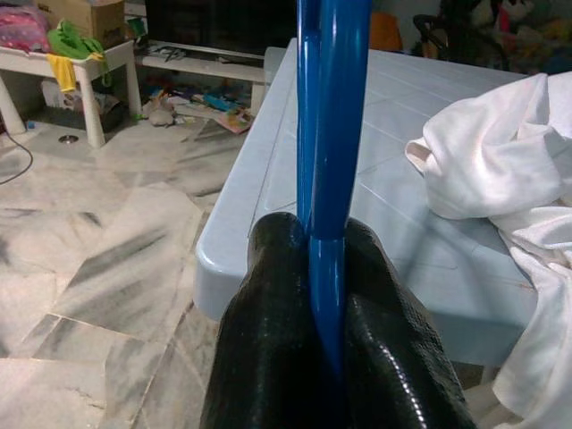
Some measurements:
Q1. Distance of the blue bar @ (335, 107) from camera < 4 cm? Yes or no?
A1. no

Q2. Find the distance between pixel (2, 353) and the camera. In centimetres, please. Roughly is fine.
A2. approximately 85 cm

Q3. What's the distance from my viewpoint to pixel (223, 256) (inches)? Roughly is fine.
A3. approximately 8 in

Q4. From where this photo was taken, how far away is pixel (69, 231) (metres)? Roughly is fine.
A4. approximately 1.15 m

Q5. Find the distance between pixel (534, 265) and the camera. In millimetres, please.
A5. approximately 225 mm

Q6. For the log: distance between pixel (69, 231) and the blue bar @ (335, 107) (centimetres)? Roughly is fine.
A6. approximately 130 cm

